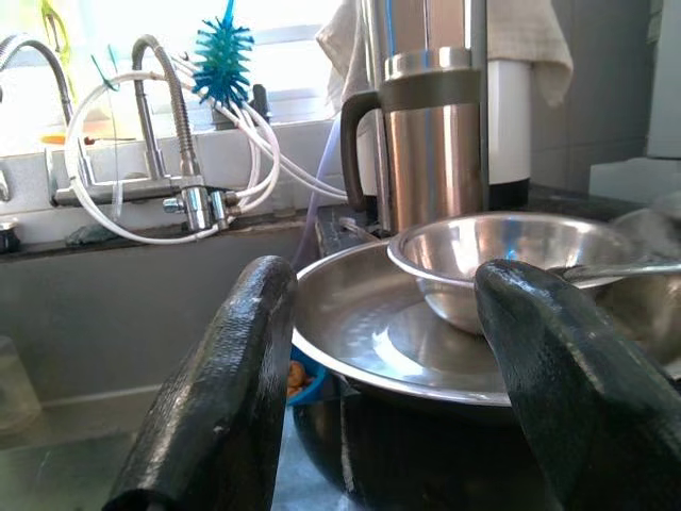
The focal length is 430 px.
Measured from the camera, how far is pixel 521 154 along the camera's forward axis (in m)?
0.527

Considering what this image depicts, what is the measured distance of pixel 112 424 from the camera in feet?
1.849

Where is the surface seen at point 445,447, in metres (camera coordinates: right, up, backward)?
(0.039, -0.073, -0.155)

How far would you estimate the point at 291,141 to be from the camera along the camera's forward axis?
2.016ft

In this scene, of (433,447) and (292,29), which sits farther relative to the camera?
(292,29)

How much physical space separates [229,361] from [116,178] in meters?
0.635

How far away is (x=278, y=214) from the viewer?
0.607 m

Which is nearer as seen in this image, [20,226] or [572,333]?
[572,333]

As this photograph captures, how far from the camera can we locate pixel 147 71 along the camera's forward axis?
53.4cm

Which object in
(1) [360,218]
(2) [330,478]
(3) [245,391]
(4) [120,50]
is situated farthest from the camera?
(4) [120,50]

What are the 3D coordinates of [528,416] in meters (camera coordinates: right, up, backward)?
(0.035, -0.031, -0.078)

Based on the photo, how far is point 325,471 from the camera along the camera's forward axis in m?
0.151

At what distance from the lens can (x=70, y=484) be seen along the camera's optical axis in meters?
0.158

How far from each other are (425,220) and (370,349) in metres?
0.154

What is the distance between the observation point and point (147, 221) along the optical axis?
1.975ft

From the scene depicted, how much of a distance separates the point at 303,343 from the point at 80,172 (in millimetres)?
521

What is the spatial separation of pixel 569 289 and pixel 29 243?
732mm

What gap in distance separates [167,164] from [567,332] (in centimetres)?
60.4

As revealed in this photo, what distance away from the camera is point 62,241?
605 mm

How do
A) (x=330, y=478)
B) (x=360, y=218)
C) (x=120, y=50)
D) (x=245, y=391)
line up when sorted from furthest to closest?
(x=120, y=50) → (x=360, y=218) → (x=330, y=478) → (x=245, y=391)

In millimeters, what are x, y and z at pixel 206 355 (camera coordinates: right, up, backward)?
(-20, -16, -64)

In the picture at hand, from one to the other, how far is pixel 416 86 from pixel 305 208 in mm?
308

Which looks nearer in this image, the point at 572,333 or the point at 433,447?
the point at 572,333
